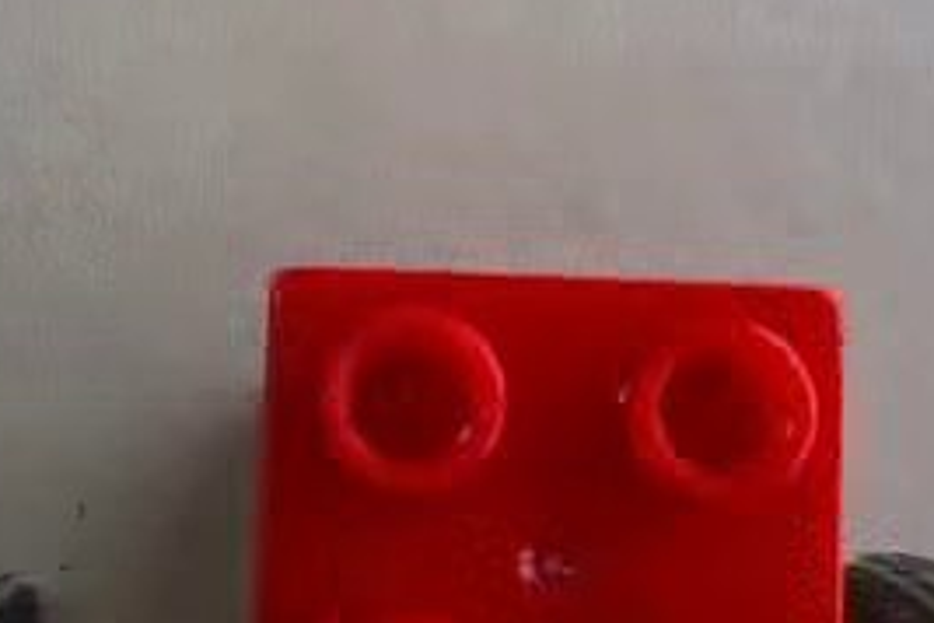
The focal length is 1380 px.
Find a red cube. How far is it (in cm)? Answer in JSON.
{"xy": [554, 582], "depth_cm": 8.7}
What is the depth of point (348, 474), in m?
0.085
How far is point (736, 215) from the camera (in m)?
0.115
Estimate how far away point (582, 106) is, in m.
0.115
